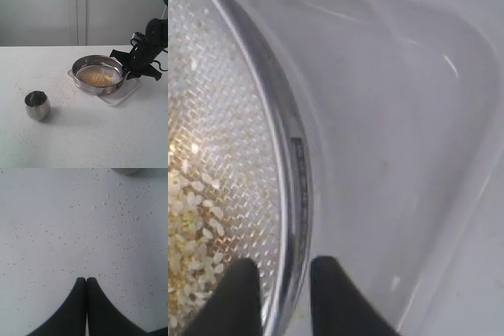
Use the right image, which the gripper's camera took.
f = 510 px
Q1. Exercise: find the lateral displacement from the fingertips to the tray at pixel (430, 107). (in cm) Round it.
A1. 5 cm to the right

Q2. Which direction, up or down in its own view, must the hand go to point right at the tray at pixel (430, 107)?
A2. Up

